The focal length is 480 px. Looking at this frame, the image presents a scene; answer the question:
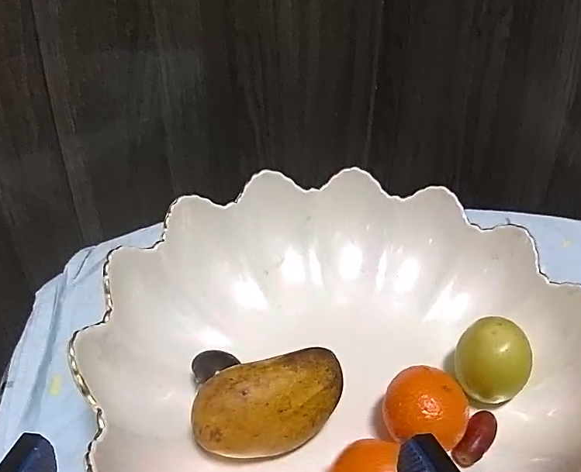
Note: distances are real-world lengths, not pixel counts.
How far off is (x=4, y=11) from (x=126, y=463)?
0.324m

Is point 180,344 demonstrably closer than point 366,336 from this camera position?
Yes

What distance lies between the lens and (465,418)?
0.215 metres

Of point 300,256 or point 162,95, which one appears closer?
point 300,256

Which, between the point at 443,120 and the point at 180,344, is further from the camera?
the point at 443,120

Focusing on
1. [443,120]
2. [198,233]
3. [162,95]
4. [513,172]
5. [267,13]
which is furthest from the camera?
[443,120]

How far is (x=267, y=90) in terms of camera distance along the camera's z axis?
51.4 centimetres

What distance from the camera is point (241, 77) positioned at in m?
0.481

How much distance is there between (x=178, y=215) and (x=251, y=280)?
0.063 meters

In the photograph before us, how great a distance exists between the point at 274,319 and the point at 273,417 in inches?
3.97

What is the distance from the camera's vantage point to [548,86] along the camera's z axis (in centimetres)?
46.3

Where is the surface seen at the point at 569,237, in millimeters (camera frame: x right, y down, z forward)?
(275, -9, 411)

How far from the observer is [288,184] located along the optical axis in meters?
0.320

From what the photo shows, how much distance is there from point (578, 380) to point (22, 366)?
333mm

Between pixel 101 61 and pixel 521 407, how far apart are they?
1.314 feet

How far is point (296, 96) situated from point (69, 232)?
0.989 feet

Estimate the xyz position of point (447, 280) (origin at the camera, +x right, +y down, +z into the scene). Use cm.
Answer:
(10.7, 2.7, 31.2)

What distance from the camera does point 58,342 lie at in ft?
0.883

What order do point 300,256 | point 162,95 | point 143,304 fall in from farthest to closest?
point 162,95
point 300,256
point 143,304

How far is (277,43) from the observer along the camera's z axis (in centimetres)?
49.1

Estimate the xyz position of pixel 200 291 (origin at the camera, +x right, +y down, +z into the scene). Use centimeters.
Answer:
(-5.3, 3.3, 27.7)

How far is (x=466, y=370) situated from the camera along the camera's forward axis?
9.58 inches

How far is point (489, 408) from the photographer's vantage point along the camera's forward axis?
0.250 meters
